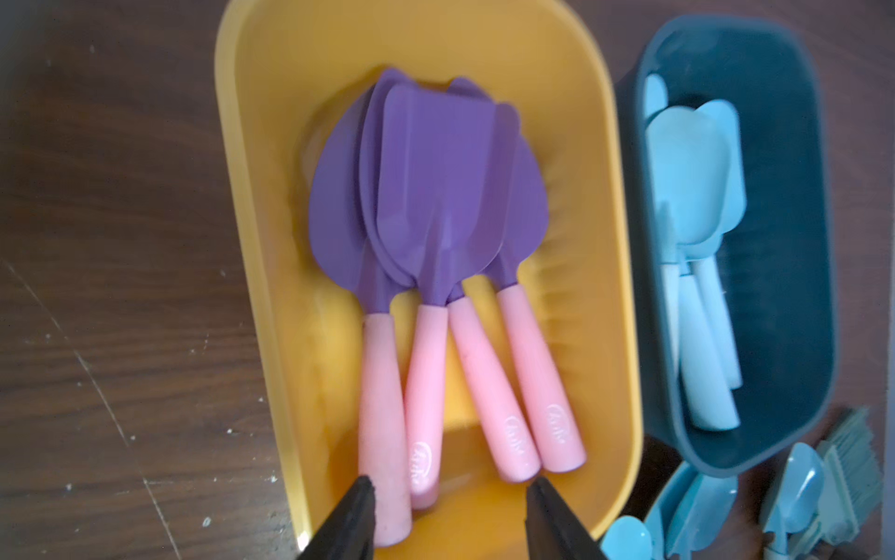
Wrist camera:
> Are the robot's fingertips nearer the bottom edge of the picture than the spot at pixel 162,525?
No.
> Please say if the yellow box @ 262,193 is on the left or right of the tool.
Left.
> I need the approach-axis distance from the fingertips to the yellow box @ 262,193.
2.3 in.
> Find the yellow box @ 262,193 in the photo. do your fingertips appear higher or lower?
Lower.
